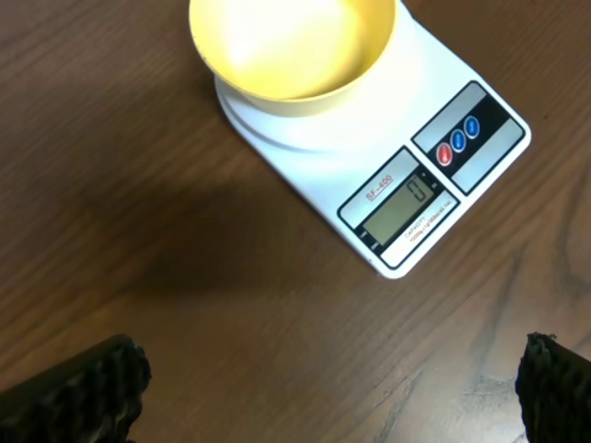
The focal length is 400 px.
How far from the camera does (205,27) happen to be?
0.782 ft

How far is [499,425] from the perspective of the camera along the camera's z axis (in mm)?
244

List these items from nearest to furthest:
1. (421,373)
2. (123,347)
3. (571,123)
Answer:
(123,347), (421,373), (571,123)

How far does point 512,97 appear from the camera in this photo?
29.0 cm

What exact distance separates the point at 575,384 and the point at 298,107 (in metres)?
0.19

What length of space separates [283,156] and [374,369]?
0.507 ft

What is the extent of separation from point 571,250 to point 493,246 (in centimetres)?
5.6

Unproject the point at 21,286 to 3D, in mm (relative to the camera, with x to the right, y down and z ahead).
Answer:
(-188, 45, 296)

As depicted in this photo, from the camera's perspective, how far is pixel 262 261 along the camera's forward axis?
11.11 inches

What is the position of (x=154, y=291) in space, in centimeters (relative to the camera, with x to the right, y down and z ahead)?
(-9.6, 4.8, 28.5)

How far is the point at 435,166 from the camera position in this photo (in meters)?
0.27

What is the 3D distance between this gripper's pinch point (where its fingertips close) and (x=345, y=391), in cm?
18.2

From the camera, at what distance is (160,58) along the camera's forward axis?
0.33 metres

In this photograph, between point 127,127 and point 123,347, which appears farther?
point 127,127

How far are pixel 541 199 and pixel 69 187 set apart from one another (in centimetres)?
34.3

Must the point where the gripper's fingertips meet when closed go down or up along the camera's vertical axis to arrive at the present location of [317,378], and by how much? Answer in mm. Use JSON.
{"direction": "down", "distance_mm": 69}

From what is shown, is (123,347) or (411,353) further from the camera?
(411,353)

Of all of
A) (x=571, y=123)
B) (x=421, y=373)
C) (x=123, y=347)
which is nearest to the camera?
(x=123, y=347)

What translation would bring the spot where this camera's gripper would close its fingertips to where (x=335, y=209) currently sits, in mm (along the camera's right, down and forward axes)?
(18, -42, 169)

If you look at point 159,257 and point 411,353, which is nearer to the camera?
point 411,353

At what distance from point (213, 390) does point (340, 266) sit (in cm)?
11.6

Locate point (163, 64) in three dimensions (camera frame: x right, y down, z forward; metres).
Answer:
(-0.102, -0.123, 0.324)

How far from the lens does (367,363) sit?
260 millimetres

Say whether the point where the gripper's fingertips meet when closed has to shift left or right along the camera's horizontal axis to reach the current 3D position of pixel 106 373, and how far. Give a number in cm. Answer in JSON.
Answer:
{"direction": "left", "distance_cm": 4.9}

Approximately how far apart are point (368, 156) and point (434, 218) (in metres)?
0.06

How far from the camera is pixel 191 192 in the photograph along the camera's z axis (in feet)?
0.98

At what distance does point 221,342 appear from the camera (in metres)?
0.27
